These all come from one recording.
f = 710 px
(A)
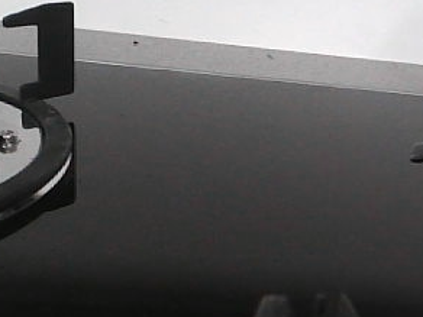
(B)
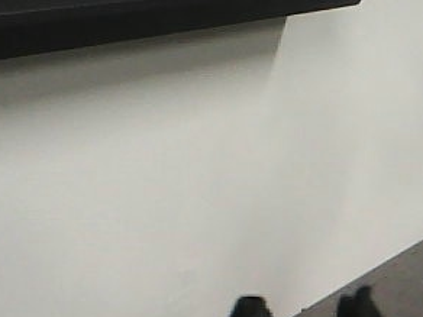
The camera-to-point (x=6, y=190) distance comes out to 0.419 m.
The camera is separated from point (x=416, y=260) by 0.724 m.
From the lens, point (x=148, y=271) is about 0.510 m away.
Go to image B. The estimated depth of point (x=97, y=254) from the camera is 0.476 m.
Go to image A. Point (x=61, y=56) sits 0.385 m from the camera.
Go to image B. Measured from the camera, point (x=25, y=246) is 0.438 m away.
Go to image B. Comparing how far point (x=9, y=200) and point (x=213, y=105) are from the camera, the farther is point (x=213, y=105).
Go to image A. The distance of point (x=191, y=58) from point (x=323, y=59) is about 0.104 m.
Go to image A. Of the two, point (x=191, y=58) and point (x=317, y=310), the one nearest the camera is point (x=317, y=310).
